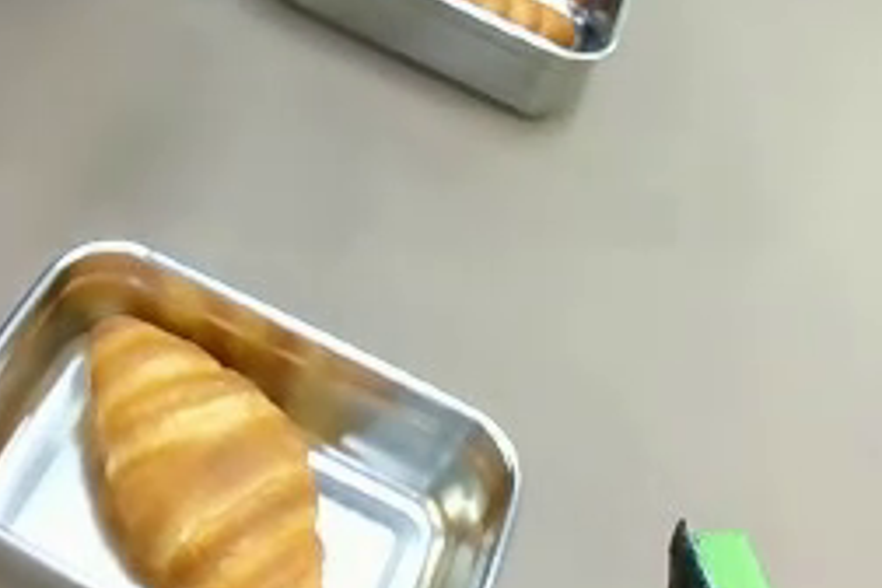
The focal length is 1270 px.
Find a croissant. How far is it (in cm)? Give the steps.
Position in the image: (197, 456)
Opposite edges: (102, 515), (308, 473)
Size in the image = √((308 - 102)² + (515 - 473)²) = 210 px
True size ≈ 7.3 cm
Depth = focal length · true size / size in the image = 1270 · 7.3 / 210 = 44.1 cm
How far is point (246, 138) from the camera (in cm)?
58.9
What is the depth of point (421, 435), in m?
0.465
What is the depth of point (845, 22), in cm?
80.3
